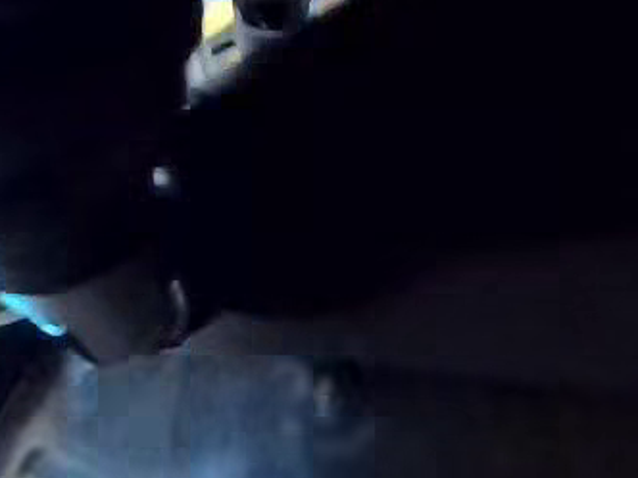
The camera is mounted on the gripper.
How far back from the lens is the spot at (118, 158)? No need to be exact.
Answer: approximately 7 cm
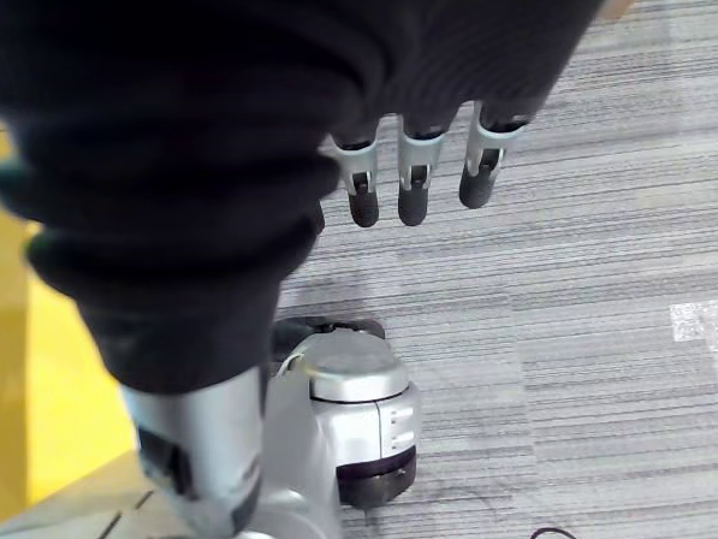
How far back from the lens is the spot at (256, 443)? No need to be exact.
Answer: approximately 8 cm
